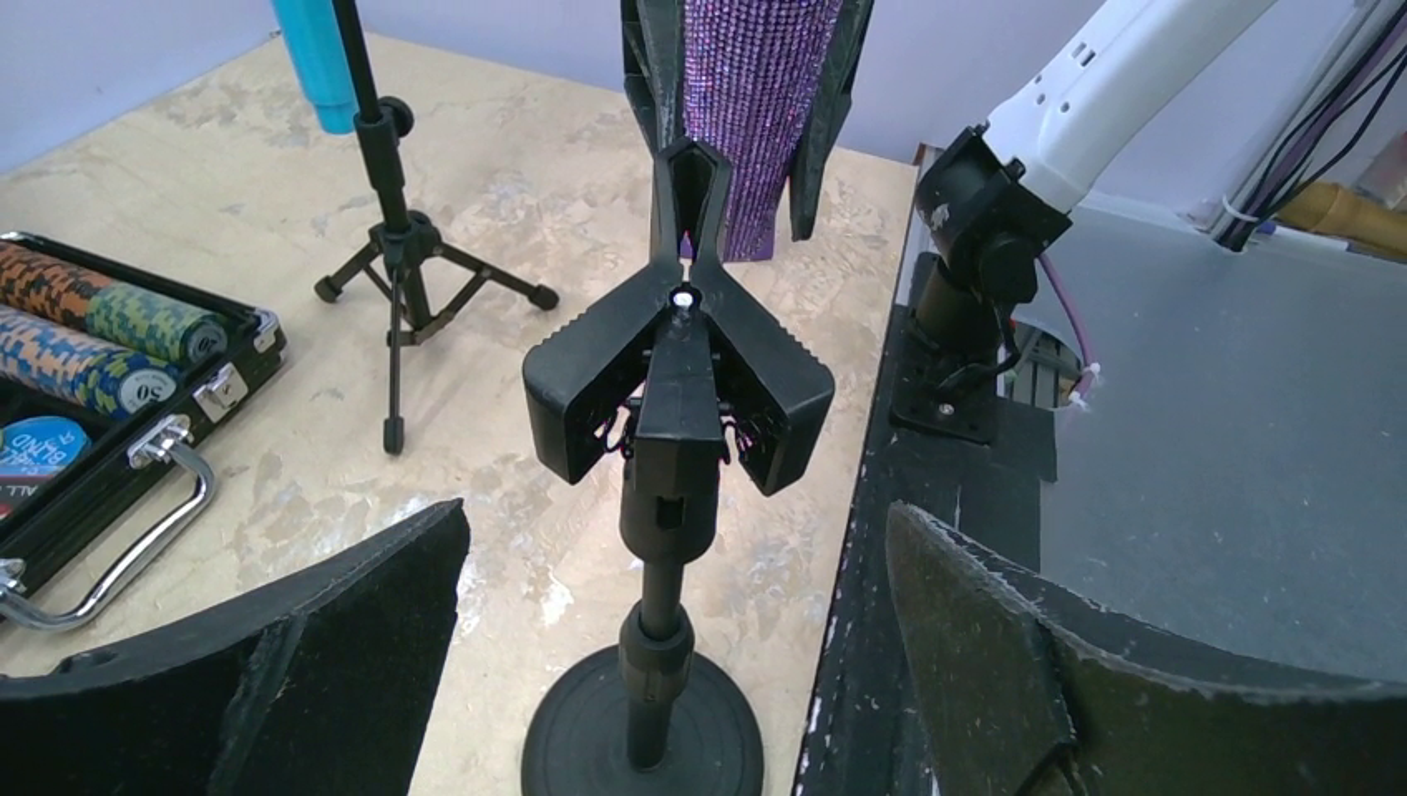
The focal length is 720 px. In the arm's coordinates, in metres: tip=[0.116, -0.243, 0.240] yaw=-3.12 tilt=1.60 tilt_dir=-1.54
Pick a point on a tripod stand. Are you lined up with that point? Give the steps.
Tripod stand: pixel (642, 728)
Spot straight below the gripper: (676, 521)
Gap right in the image ≈ -0.006 m
Gap up in the image ≈ 0.013 m (as if seen from straight overhead; perspective puts the point's pixel below the landing spot)
Image right, in the arm's axes = (cos(yaw), sin(yaw)) = (cos(-3.12), sin(-3.12)) = (-1.000, -0.022)
Image up, in the arm's axes = (-sin(yaw), cos(yaw)) = (0.022, -1.000)
Move = gap right × image right + gap up × image up = -0.006 × (-1.000, -0.022) + 0.013 × (0.022, -1.000) = (0.006, -0.013) m
Goal = tip + move = (0.116, -0.243) + (0.006, -0.013) = (0.122, -0.256) m
Length of the move = √(0.006² + (-0.013)²) = 0.014 m
Lined up (within 0.02 m)? 0.014 < 0.02, so yes
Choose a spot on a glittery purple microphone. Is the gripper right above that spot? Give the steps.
Glittery purple microphone: pixel (754, 40)
Spot straight below the gripper: (676, 521)
Gap right in the image ≈ 0.013 m
Gap up in the image ≈ 0.114 m
Image right, in the arm's axes = (cos(yaw), sin(yaw)) = (cos(-3.12), sin(-3.12)) = (-1.000, -0.022)
Image up, in the arm's axes = (-sin(yaw), cos(yaw)) = (0.022, -1.000)
Move = gap right × image right + gap up × image up = 0.013 × (-1.000, -0.022) + 0.114 × (0.022, -1.000) = (-0.010, -0.114) m
Goal = tip + move = (0.116, -0.243) + (-0.010, -0.114) = (0.106, -0.357) m
Length of the move = √((-0.010)² + (-0.114)²) = 0.114 m
Lined up (within 0.02 m)? 0.114 ≥ 0.02, so no
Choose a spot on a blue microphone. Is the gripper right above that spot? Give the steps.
Blue microphone: pixel (334, 98)
Spot straight below the gripper: (676, 521)
Gap right in the image ≈ -0.210 m
Gap up in the image ≈ 0.333 m
Image right, in the arm's axes = (cos(yaw), sin(yaw)) = (cos(-3.12), sin(-3.12)) = (-1.000, -0.022)
Image up, in the arm's axes = (-sin(yaw), cos(yaw)) = (0.022, -1.000)
Move = gap right × image right + gap up × image up = -0.210 × (-1.000, -0.022) + 0.333 × (0.022, -1.000) = (0.217, -0.328) m
Goal = tip + move = (0.116, -0.243) + (0.217, -0.328) = (0.333, -0.571) m
Length of the move = √(0.217² + (-0.328)²) = 0.393 m
Lined up (within 0.02 m)? 0.393 ≥ 0.02, so no
